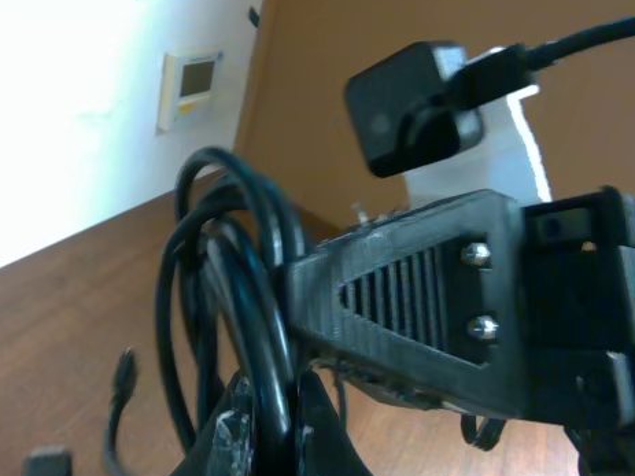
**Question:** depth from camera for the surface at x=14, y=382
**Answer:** Its depth is about 44 centimeters.

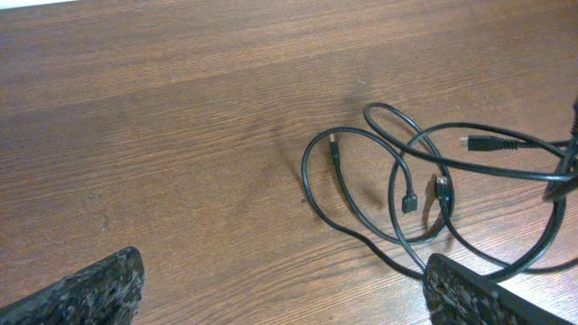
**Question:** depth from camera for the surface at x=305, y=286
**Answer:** Its depth is about 31 centimeters.

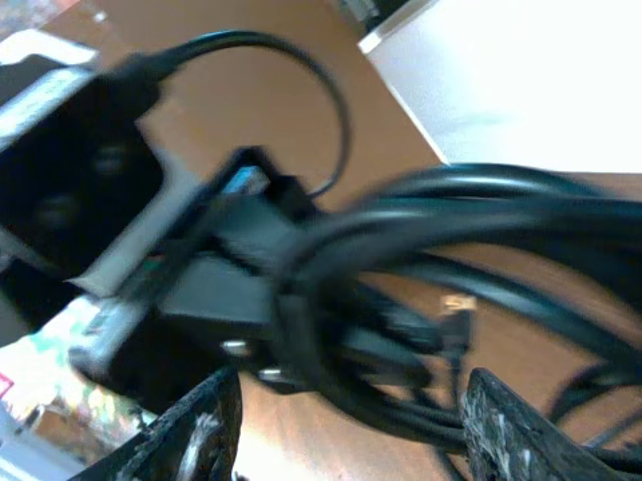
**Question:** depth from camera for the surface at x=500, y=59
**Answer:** Its depth is about 67 centimeters.

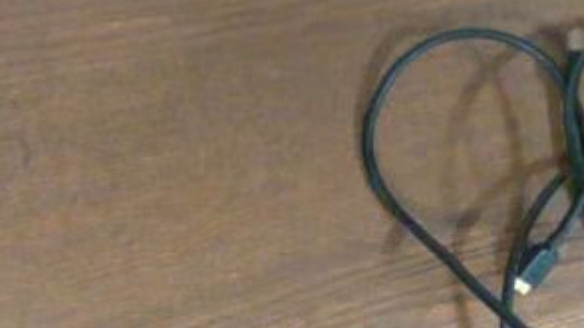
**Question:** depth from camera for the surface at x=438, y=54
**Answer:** Its depth is about 36 centimeters.

